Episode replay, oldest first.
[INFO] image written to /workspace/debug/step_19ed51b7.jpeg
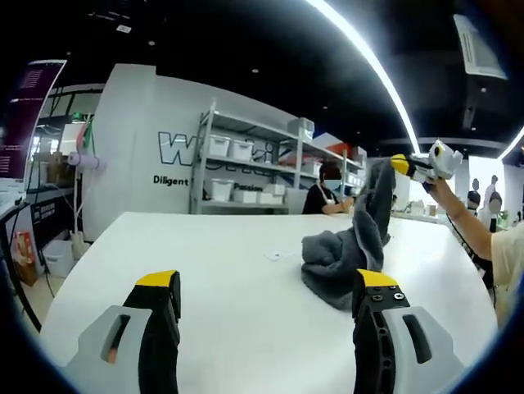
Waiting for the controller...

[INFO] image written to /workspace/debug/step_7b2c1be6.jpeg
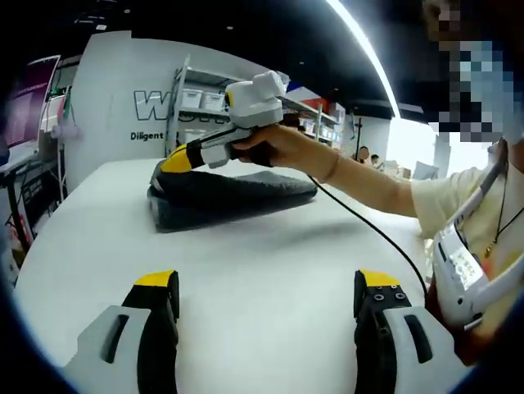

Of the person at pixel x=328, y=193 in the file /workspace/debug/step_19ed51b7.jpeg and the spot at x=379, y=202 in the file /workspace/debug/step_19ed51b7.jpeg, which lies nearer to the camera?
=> The spot at x=379, y=202 in the file /workspace/debug/step_19ed51b7.jpeg
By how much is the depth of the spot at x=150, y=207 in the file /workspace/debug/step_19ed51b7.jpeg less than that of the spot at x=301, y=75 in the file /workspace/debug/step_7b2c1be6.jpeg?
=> 1205 mm
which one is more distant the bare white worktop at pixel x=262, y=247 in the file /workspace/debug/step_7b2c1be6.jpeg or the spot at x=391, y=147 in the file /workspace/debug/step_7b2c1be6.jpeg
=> The spot at x=391, y=147 in the file /workspace/debug/step_7b2c1be6.jpeg
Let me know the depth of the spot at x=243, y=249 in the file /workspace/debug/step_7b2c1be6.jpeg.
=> About 196 mm
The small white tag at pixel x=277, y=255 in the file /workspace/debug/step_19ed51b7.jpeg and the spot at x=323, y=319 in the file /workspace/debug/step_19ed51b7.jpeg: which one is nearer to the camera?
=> The spot at x=323, y=319 in the file /workspace/debug/step_19ed51b7.jpeg
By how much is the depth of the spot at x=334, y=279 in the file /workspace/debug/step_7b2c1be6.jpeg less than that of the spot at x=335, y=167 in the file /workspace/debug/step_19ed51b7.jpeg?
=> 1472 mm
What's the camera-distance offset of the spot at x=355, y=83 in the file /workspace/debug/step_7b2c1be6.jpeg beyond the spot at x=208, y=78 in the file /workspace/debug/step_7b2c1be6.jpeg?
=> About 1139 mm
